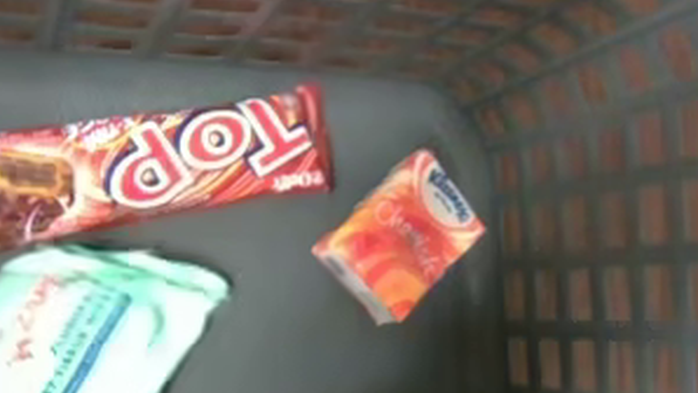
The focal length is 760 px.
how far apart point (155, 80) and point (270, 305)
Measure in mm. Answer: 111 millimetres.
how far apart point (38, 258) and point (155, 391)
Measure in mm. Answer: 72 millimetres.
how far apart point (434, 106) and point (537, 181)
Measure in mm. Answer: 68 millimetres.
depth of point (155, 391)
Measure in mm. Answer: 327 millimetres.
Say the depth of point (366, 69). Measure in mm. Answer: 376 millimetres.
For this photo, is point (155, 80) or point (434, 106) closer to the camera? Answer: Point (155, 80).
